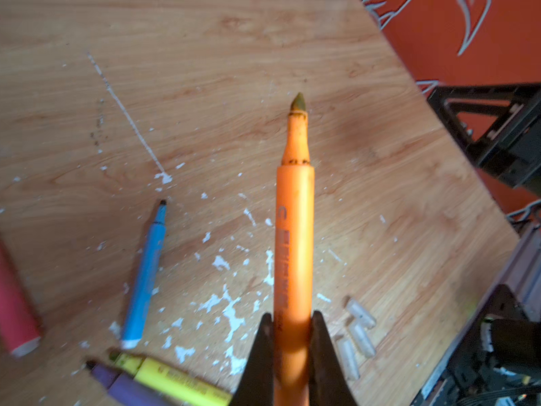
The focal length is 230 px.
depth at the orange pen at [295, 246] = 3.4 in
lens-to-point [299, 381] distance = 3.3 in
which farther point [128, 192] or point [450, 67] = Point [450, 67]
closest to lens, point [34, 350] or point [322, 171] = Point [34, 350]
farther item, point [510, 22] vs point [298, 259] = Point [510, 22]
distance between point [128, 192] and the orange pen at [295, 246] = 8.9 in
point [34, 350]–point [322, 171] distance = 12.9 in
